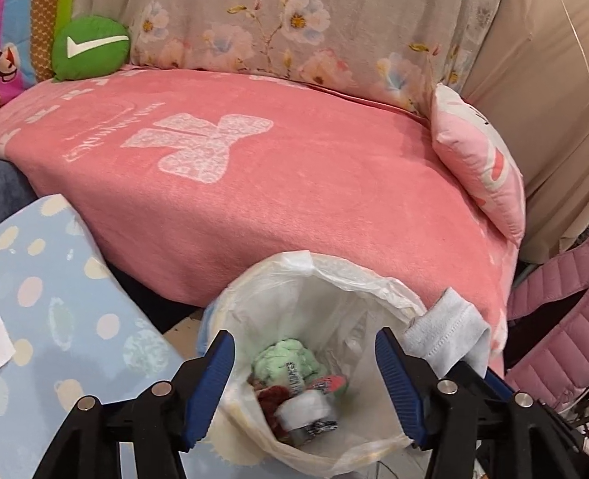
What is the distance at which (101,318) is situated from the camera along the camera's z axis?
23.8 centimetres

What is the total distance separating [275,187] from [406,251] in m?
0.203

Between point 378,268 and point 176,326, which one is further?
point 176,326

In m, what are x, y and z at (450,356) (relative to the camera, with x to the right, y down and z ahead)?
(0.094, 0.069, 0.138)

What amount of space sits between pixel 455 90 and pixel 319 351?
0.838 m

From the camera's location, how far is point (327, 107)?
69.4 cm

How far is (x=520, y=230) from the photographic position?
55.3cm

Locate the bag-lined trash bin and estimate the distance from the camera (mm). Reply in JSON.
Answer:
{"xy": [375, 283], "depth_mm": 323}

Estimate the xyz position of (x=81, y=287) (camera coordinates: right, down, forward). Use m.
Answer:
(-0.253, 0.051, 0.255)

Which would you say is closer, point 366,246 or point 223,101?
point 366,246

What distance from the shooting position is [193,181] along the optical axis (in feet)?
1.191

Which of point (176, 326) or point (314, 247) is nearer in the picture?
point (314, 247)

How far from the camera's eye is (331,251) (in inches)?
13.55

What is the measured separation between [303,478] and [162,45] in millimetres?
1238

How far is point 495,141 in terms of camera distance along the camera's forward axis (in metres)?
0.526

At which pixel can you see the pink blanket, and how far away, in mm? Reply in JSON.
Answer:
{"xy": [303, 183], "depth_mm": 415}

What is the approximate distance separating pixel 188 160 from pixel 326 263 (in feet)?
0.842

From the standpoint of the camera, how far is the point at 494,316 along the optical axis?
1.090ft

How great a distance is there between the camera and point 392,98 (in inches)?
30.74
